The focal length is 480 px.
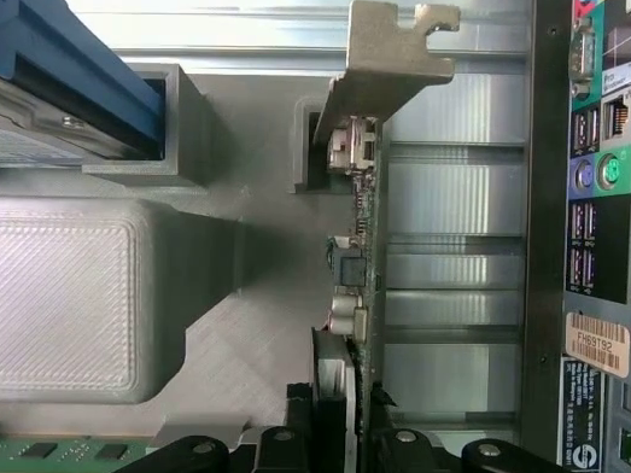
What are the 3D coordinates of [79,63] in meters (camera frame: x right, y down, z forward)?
(-0.054, -0.039, 0.109)

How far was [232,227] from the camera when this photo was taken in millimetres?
197

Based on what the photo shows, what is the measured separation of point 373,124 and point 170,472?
0.318 feet

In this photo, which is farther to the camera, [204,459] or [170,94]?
[170,94]

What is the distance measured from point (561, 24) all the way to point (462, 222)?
0.287 ft

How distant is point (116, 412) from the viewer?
0.20 meters

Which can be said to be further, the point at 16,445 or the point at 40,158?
the point at 16,445

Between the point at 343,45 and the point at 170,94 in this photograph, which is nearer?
the point at 170,94

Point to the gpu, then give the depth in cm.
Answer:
[354, 272], 14.4 cm

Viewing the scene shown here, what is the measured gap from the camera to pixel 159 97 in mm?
164

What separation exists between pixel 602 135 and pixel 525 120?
3.6cm

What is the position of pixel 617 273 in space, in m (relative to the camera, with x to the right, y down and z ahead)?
(0.103, 0.013, 0.161)

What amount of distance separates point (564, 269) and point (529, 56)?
89mm

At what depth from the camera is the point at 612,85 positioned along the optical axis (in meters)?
0.17

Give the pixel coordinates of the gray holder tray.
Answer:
(255, 355)

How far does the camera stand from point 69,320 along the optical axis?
62 millimetres

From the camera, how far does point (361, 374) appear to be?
0.435 ft

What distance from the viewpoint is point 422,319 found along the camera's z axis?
21.1 centimetres

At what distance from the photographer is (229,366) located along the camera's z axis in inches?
8.00
